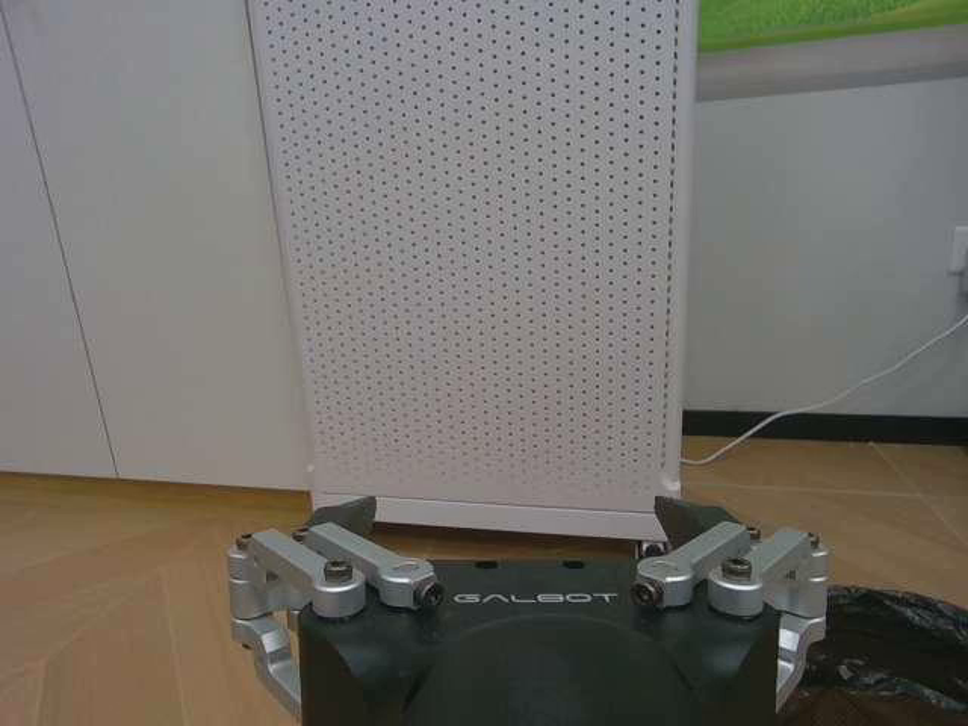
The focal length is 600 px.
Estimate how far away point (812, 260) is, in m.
1.148
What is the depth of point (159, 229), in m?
0.885
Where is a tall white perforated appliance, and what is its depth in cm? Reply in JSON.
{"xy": [481, 159], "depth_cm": 71.7}
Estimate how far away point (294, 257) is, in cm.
80.6
